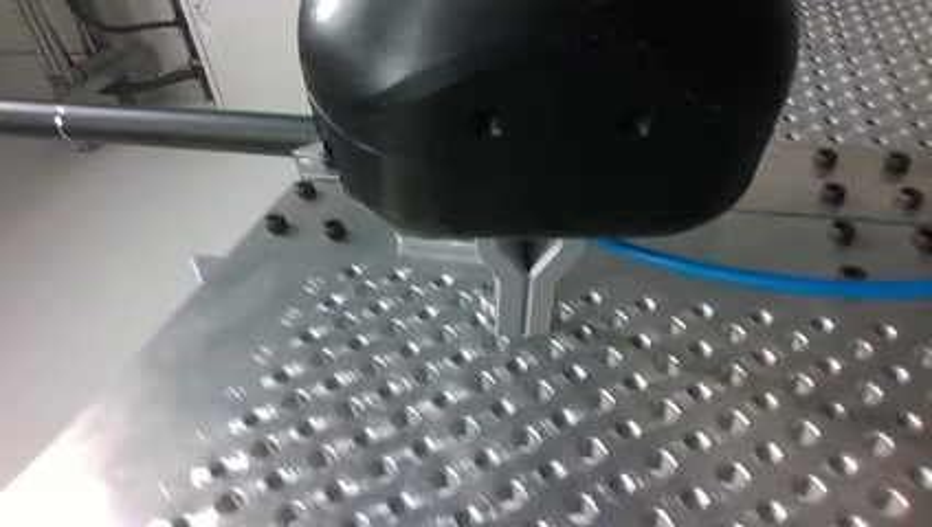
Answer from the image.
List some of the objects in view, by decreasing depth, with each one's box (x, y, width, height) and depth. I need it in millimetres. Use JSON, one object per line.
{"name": "black metal pole", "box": [0, 101, 319, 55], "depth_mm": 470}
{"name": "black bolt", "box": [292, 180, 25, 20], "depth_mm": 330}
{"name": "black bolt", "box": [813, 147, 24, 24], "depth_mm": 311}
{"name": "black bolt", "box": [264, 213, 26, 22], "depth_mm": 307}
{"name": "black bolt", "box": [884, 152, 28, 24], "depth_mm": 302}
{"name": "black bolt", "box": [323, 220, 24, 22], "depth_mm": 300}
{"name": "black bolt", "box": [820, 182, 26, 24], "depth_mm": 288}
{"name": "black bolt", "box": [897, 187, 26, 24], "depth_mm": 281}
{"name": "black bolt", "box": [829, 220, 28, 26], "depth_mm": 266}
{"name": "black bolt", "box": [840, 266, 28, 15], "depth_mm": 247}

